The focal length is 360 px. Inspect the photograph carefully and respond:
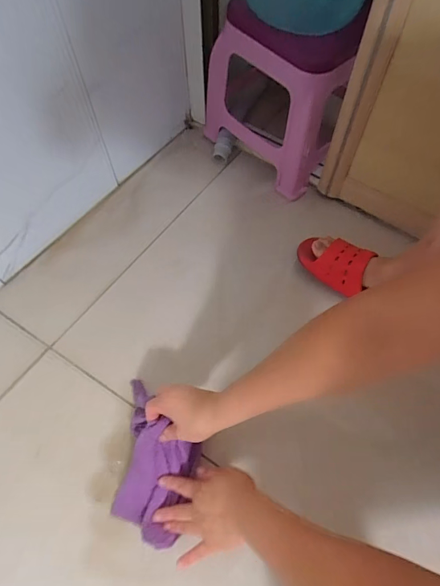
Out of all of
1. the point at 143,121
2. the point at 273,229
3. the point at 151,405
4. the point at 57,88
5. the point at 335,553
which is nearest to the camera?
the point at 335,553

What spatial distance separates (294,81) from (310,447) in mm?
648

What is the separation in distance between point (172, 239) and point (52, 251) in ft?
0.800

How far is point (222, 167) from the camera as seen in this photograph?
36.01 inches

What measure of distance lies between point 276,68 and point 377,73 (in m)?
0.176

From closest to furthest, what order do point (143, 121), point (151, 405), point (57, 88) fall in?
point (151, 405), point (57, 88), point (143, 121)

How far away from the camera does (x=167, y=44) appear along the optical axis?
0.812m

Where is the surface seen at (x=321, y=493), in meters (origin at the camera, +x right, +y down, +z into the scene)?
(0.166, 0.323, 0.554)

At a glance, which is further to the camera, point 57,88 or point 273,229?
point 273,229

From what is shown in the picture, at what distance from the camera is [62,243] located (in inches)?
30.90

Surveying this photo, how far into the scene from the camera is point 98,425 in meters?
0.585

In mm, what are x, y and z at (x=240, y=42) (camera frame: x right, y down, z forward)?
(43, -460, 700)

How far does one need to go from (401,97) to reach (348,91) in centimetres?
9.2

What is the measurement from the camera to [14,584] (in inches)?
19.07

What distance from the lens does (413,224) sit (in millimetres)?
777

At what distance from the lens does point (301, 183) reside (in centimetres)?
89.3

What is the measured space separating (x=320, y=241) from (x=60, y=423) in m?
0.552

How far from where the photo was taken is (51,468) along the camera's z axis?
0.555m

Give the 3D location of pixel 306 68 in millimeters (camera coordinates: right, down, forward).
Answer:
(157, -393, 651)

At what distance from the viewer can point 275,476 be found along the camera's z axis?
1.867 ft

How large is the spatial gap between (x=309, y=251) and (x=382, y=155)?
243 mm

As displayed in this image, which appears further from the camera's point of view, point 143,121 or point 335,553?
point 143,121

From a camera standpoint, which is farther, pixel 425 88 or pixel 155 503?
pixel 425 88
